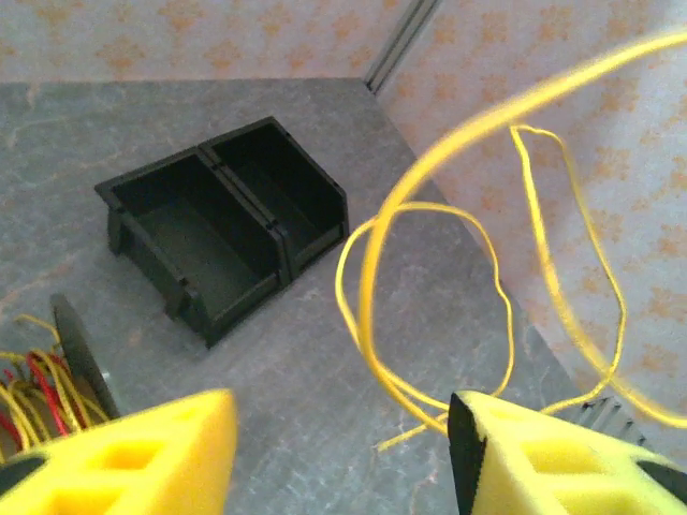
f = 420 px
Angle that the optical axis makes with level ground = 48°
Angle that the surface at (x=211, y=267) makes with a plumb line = 89°
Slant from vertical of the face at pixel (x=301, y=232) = 89°
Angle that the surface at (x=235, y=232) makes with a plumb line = 1°
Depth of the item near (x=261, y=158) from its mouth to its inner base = 7.5 centimeters
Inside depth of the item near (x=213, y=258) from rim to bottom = 7.6 centimeters
